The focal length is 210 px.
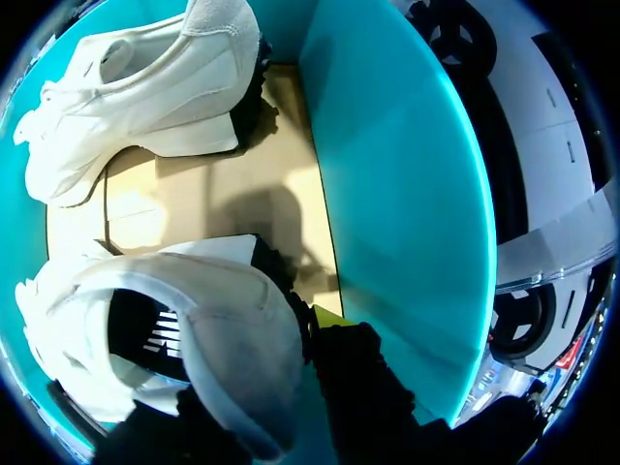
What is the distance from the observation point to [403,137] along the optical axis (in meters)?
0.071

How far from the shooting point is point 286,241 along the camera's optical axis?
165 mm

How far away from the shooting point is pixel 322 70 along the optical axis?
122 mm

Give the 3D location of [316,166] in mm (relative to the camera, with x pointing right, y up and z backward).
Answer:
(12, 57, -172)

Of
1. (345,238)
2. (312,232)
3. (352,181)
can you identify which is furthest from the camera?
(312,232)

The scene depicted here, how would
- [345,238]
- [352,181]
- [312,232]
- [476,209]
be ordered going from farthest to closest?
[312,232] → [345,238] → [352,181] → [476,209]

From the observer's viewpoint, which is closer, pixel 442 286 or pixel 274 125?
pixel 442 286

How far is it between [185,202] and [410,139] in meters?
0.161

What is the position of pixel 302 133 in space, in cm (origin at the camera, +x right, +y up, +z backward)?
(0.0, 8.9, -17.1)

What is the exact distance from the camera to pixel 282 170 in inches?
6.53

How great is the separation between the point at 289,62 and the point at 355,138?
0.479ft

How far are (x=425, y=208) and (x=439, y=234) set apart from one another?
0.011m

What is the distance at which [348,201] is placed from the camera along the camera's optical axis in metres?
0.132

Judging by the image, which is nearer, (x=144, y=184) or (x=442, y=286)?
(x=442, y=286)

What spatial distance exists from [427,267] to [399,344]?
52 millimetres

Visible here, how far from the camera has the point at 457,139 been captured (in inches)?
1.80

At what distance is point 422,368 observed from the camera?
71mm

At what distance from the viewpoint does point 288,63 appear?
165 millimetres

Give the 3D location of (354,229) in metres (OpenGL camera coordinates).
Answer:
(0.033, 0.002, -0.131)

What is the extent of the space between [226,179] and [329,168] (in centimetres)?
8.3

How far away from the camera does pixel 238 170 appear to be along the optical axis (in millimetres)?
158

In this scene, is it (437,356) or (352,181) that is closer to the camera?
(437,356)

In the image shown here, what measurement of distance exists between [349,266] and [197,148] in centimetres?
14.7
